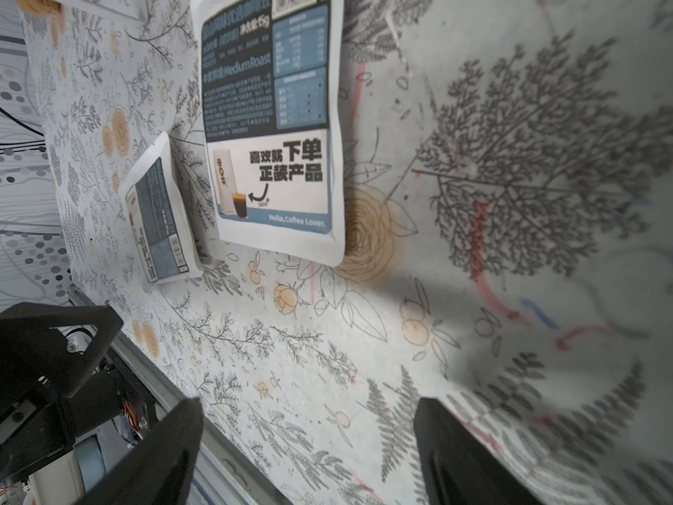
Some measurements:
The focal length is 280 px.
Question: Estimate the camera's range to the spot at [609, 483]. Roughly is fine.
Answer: I'd say 4 in.

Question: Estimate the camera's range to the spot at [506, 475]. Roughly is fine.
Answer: I'd say 3 in.

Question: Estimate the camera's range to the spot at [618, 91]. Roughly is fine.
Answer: I'd say 3 in.

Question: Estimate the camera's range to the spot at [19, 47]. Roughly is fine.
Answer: I'd say 17 in.

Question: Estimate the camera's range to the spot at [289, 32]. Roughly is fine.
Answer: I'd say 4 in.

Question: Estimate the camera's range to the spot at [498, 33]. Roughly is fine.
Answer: I'd say 3 in.

